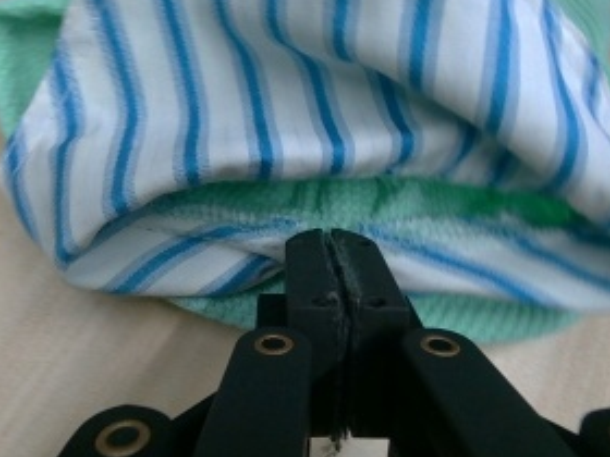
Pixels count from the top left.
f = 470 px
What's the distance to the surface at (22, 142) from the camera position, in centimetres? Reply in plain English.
The range from the camera to the surface at (22, 142) is 9.1 cm.
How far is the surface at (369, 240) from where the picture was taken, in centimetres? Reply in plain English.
In camera coordinates, the surface at (369, 240) has a depth of 9.5 cm.
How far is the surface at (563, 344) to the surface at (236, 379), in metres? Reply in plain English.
The surface at (563, 344) and the surface at (236, 379) sit about 0.102 m from each other.
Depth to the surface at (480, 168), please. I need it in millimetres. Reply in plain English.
The surface at (480, 168) appears at a camera distance of 99 mm.
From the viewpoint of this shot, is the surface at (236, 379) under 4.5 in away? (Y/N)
Y.
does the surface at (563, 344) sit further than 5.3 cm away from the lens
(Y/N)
Y.
